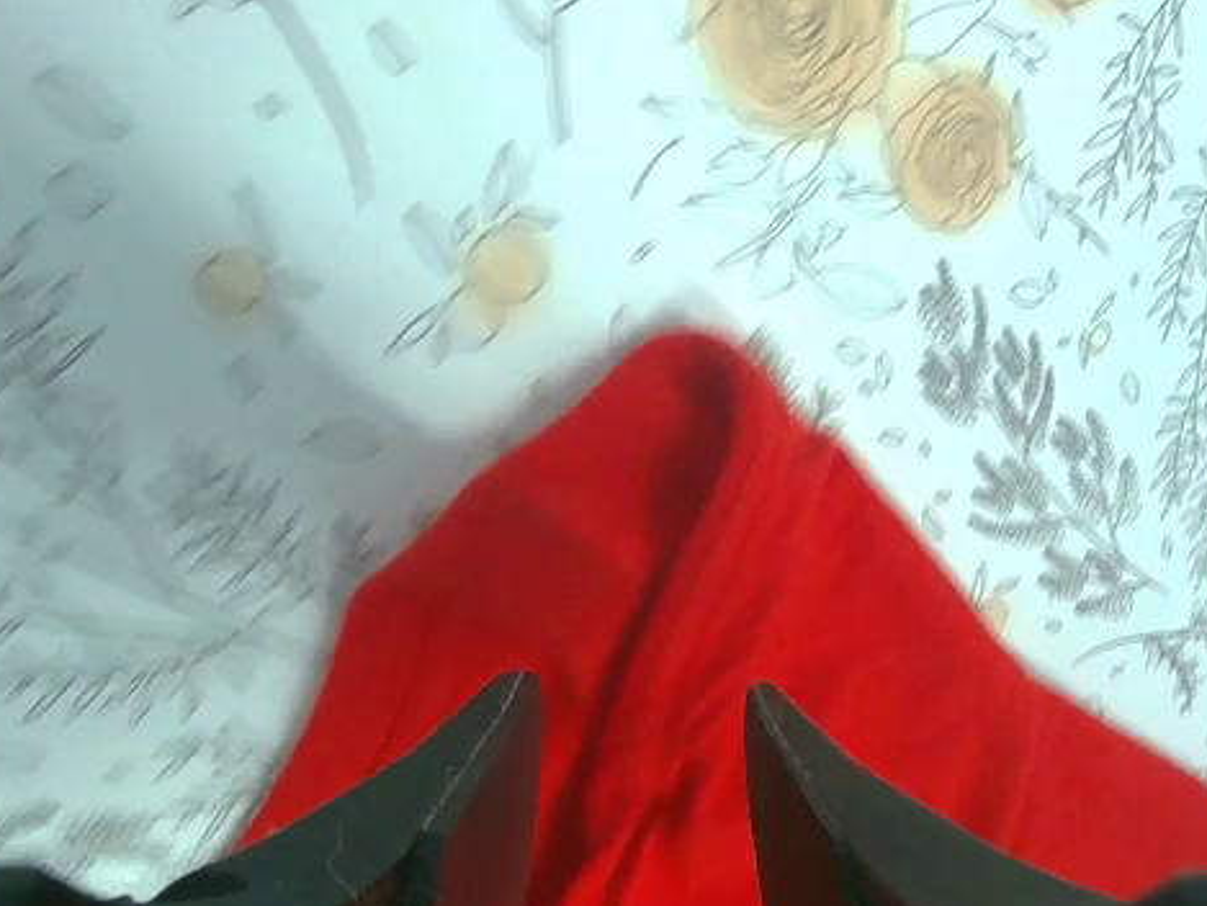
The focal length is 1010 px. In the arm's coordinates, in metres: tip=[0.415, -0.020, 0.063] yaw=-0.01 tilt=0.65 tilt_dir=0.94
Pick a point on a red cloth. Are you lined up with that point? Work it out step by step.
Red cloth: pixel (678, 546)
Spot straight below the gripper: (548, 606)
Offset right in the image ≈ 0.025 m
Offset up in the image ≈ 0.009 m
Image right, in the arm's axes = (cos(yaw), sin(yaw)) = (cos(-0.01), sin(-0.01)) = (1.000, -0.010)
Image up, in the arm's axes = (-sin(yaw), cos(yaw)) = (0.010, 1.000)
Move = offset right × image right + offset up × image up = 0.025 × (1.000, -0.010) + 0.009 × (0.010, 1.000) = (0.025, 0.009) m
New position = tip + move = (0.415, -0.020) + (0.025, 0.009) = (0.440, -0.011) m
Length of the move = √(0.025² + 0.009²) = 0.027 m
Lined up (within 0.02 m)? 0.027 ≥ 0.02, so no
